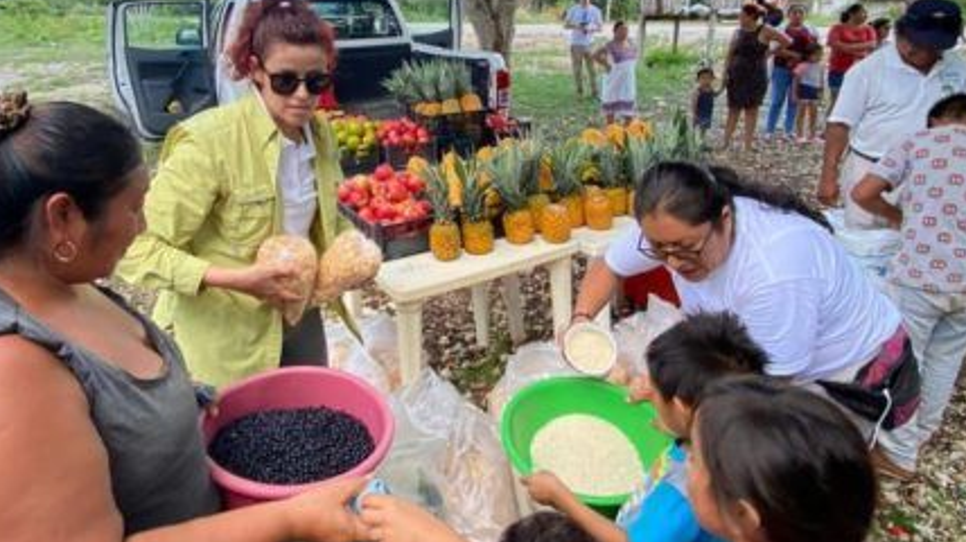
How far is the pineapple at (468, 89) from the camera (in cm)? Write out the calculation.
Edges: (464, 63), (473, 112)
Actual size ≈ 34.0 cm
Size in pixels = √((473 − 464)² + (112 − 63)²) = 50 px
Focal length ≈ 700 px
Depth = focal length × actual size ÷ size in pixels = 700 × 34.0 ÷ 50 = 476.0 cm
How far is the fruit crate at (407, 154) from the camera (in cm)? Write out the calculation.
Edges: (382, 158), (435, 154)
Actual size ≈ 34.1 cm
Size in pixels = √((435 − 382)² + (158 − 154)²) = 53 px
Depth = focal length × actual size ÷ size in pixels = 700 × 34.1 ÷ 53 = 450.4 cm
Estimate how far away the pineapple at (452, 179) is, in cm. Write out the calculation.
Edges: (449, 151), (454, 208)
Actual size ≈ 27.2 cm
Size in pixels = √((454 − 449)² + (208 − 151)²) = 57 px
Depth = focal length × actual size ÷ size in pixels = 700 × 27.2 ÷ 57 = 334.0 cm
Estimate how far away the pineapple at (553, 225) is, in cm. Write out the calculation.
Edges: (555, 202), (555, 243)
Actual size ≈ 20.4 cm
Size in pixels = 243 − 202 = 41 px
Depth = focal length × actual size ÷ size in pixels = 700 × 20.4 ÷ 41 = 348.3 cm
